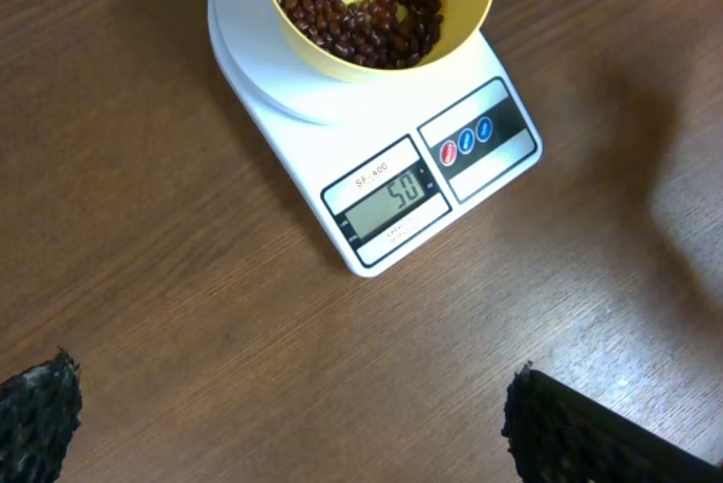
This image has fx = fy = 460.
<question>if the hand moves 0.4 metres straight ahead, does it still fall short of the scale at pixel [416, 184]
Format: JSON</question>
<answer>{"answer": false}</answer>
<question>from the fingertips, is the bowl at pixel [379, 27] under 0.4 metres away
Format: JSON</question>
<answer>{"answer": true}</answer>
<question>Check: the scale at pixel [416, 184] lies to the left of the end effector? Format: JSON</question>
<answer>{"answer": false}</answer>
